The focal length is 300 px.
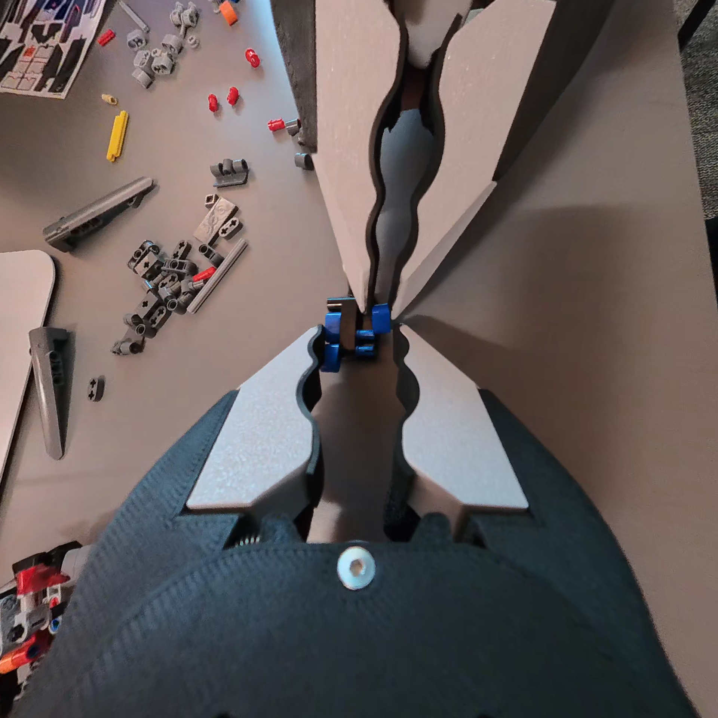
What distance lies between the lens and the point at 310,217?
0.593ft

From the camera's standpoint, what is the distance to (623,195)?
0.460 ft

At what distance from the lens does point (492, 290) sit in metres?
0.147

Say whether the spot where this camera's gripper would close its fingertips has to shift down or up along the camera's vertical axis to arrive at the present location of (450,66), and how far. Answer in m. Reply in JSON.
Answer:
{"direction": "up", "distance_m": 0.068}

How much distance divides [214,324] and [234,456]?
13.2cm

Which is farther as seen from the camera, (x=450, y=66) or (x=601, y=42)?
(x=601, y=42)

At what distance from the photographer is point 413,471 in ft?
0.226

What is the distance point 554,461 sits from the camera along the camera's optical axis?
71 millimetres

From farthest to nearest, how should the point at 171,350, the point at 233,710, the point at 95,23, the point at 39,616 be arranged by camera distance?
the point at 95,23 > the point at 171,350 > the point at 39,616 > the point at 233,710

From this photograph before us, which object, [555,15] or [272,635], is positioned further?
[555,15]

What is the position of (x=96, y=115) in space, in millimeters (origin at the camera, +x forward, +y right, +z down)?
(252, -219, -203)

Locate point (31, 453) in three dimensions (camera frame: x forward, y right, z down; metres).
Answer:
(0.198, -0.215, 0.062)

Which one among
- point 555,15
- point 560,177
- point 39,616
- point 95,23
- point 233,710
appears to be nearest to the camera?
point 233,710

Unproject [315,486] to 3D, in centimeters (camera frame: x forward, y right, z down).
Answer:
(7.5, -1.1, 3.2)

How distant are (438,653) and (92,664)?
0.046m

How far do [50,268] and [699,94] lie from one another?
1498 mm

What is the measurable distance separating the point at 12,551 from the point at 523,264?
1.110 ft

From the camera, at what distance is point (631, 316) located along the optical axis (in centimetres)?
13.0

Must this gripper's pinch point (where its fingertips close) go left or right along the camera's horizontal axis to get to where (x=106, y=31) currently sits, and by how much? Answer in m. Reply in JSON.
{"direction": "left", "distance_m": 0.229}

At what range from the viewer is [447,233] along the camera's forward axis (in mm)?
110

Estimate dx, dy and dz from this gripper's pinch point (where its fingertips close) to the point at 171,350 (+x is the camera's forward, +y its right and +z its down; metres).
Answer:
(0.035, -0.116, 0.010)

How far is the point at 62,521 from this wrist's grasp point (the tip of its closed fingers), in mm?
213

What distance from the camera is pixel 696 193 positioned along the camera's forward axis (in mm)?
133

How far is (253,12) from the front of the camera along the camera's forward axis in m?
0.229

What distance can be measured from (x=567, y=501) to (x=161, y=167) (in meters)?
0.299

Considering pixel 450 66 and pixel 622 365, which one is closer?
pixel 450 66

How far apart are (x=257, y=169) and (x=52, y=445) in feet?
0.720
